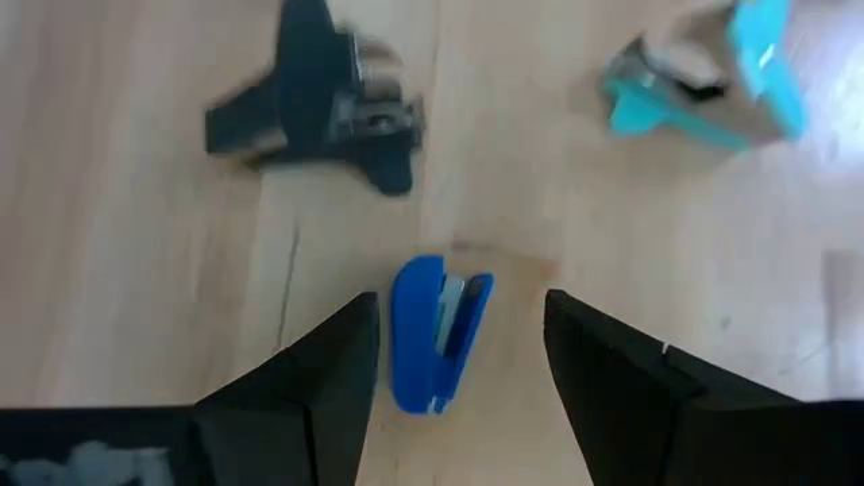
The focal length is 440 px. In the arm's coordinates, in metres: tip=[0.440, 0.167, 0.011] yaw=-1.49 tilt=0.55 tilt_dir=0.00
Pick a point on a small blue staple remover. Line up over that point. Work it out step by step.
Small blue staple remover: at (438, 335)
Where the gripper would land: (469, 318)
Gap right in the image ≈ -0.008 m
Gap up in the image ≈ -0.004 m
Image right, in the arm's axes = (cos(yaw), sin(yaw)) = (cos(-1.49), sin(-1.49)) = (0.081, -0.997)
Image up, in the arm's axes = (-sin(yaw), cos(yaw)) = (0.997, 0.081)
Move = gap right × image right + gap up × image up = -0.008 × (0.081, -0.997) + (-0.004) × (0.997, 0.081) = (-0.005, 0.008) m
Target = tip + move = (0.440, 0.167) + (-0.005, 0.008) = (0.435, 0.175) m
Length of the move = √((-0.005)² + 0.008²) = 0.009 m
Lined up already (within 0.02 m)? 0.009 < 0.02, so yes
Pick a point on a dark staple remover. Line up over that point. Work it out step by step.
Dark staple remover: at (326, 100)
Where the gripper would land: (469, 318)
Gap right in the image ≈ -0.034 m
Gap up in the image ≈ 0.044 m
Image right, in the arm's axes = (cos(yaw), sin(yaw)) = (cos(-1.49), sin(-1.49)) = (0.081, -0.997)
Image up, in the arm's axes = (-sin(yaw), cos(yaw)) = (0.997, 0.081)
Move = gap right × image right + gap up × image up = -0.034 × (0.081, -0.997) + 0.044 × (0.997, 0.081) = (0.041, 0.037) m
Target = tip + move = (0.440, 0.167) + (0.041, 0.037) = (0.481, 0.204) m
Length of the move = √(0.041² + 0.037²) = 0.055 m
Lined up already (within 0.02 m)? 0.055 ≥ 0.02, so no
